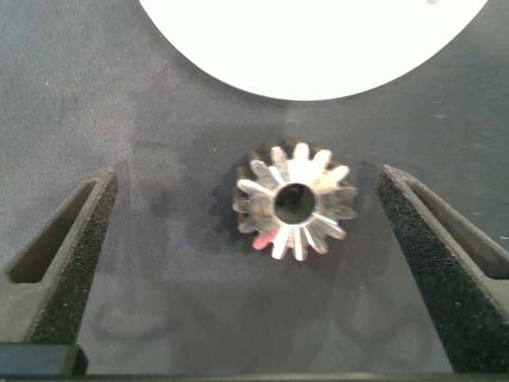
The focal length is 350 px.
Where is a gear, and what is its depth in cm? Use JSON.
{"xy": [292, 204], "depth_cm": 12.4}
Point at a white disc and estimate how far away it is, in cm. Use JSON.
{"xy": [297, 49], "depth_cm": 12.2}
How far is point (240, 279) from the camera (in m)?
0.15
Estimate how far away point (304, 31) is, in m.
0.12
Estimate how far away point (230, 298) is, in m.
0.16
